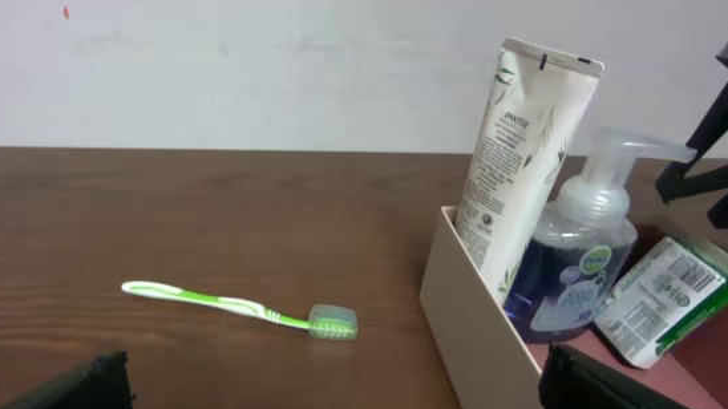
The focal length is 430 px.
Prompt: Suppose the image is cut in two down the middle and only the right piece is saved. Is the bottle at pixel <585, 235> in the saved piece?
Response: yes

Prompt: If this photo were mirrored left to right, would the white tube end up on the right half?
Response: no

